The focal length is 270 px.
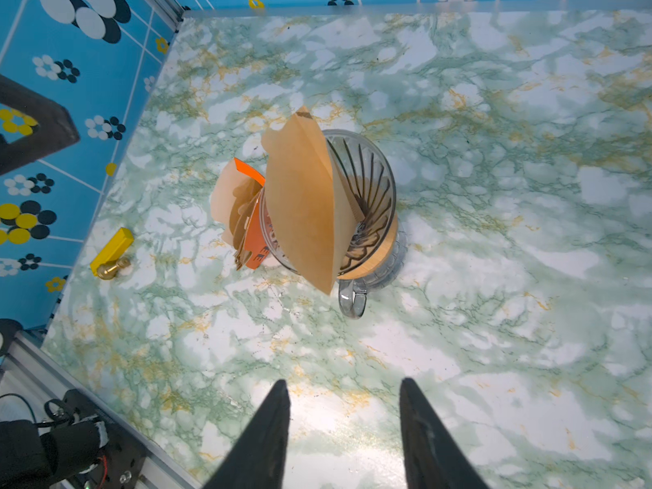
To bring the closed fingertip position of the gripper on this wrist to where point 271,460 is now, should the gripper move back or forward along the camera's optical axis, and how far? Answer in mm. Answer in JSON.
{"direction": "back", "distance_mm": 19}

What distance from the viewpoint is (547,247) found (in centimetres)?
28.8

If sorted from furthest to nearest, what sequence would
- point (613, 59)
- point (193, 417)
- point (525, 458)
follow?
point (193, 417), point (613, 59), point (525, 458)

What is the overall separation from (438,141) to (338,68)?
0.210 meters

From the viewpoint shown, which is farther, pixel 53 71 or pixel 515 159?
pixel 53 71

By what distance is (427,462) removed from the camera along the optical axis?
0.199 feet

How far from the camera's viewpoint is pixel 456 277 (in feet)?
1.038

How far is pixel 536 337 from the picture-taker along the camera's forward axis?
27.7cm

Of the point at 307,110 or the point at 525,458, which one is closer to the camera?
the point at 525,458

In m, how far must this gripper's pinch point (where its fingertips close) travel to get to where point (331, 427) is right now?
0.290

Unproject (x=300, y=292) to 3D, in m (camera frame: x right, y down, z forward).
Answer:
(-0.033, 0.063, 0.387)

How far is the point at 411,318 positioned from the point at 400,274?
5.1 cm

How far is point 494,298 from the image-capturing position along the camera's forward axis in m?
0.298

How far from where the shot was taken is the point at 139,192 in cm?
55.6

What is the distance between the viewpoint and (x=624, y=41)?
0.295 metres

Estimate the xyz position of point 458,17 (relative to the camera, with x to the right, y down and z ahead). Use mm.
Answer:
(194, -314, 380)

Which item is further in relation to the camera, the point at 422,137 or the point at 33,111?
the point at 422,137

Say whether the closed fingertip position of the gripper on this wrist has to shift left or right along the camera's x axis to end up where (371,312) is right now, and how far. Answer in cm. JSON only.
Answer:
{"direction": "right", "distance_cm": 5.4}

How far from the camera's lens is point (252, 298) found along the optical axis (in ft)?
1.359

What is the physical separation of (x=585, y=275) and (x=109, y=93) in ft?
2.913

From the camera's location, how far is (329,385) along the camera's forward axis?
34.7cm

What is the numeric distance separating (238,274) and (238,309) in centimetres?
5.0

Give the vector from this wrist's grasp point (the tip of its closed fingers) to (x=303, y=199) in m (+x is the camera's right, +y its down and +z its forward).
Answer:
(-0.021, -0.082, 0.117)

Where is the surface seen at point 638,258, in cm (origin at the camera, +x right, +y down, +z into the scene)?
(31.9, 1.4, 25.6)

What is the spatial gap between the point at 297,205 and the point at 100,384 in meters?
0.516

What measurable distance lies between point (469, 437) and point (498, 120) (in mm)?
351

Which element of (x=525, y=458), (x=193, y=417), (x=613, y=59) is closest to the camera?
(x=525, y=458)
